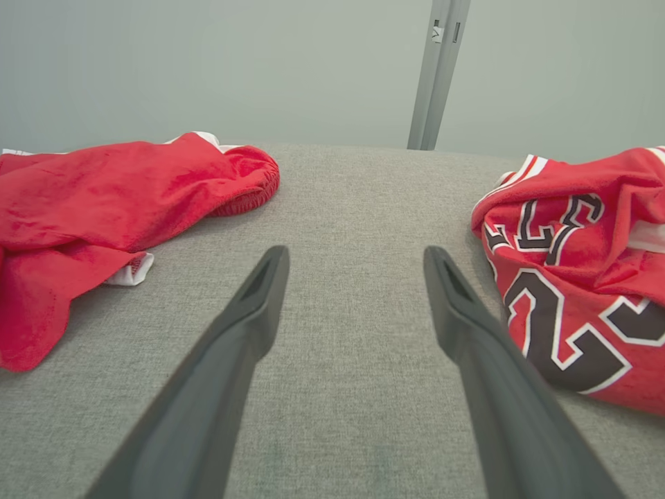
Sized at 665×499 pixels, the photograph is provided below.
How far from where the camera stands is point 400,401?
0.178m

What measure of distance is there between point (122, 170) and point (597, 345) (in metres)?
0.335

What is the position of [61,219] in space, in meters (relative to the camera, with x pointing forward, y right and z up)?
(0.221, -0.177, 0.020)

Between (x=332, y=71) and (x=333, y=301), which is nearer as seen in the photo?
(x=333, y=301)

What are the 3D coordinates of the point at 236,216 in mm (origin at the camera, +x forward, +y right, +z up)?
(286, -80, 28)

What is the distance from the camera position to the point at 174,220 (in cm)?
25.2

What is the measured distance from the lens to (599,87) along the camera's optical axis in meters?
0.683

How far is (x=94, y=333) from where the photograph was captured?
0.649 ft

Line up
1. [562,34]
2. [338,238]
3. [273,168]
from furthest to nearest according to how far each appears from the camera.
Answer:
[562,34]
[273,168]
[338,238]

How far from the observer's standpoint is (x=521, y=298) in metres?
0.198

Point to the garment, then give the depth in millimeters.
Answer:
(629,291), 164 millimeters

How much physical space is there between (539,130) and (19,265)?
0.909 metres

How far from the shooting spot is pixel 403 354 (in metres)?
0.196

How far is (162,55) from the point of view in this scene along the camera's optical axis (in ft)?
2.116

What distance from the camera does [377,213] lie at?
0.987 ft

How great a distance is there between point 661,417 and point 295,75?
713 millimetres

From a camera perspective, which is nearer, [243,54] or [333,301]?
[333,301]

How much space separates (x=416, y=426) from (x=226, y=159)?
0.262 m
